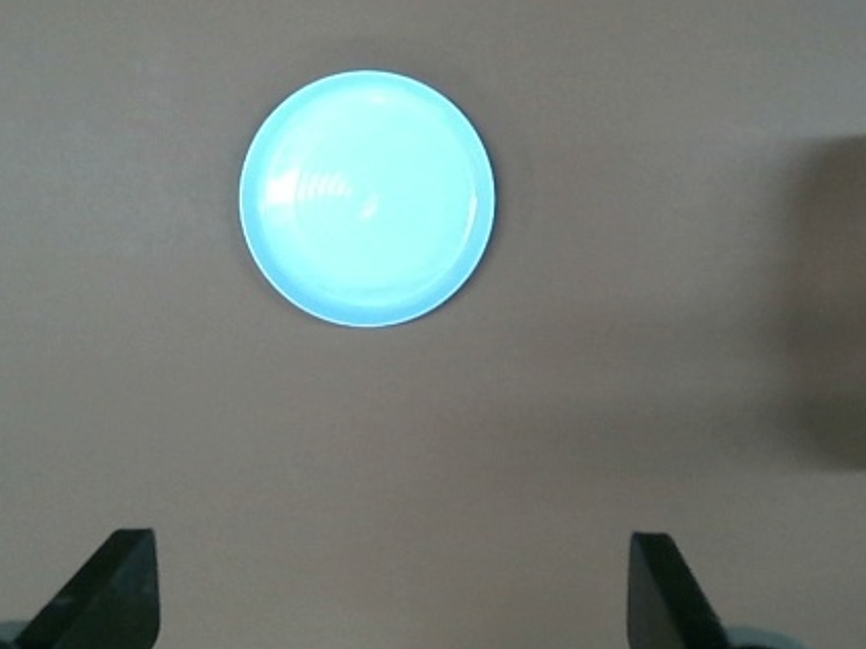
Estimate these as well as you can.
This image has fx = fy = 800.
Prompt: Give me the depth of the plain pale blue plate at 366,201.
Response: around 23.5in

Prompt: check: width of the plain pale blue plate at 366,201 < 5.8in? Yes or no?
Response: no

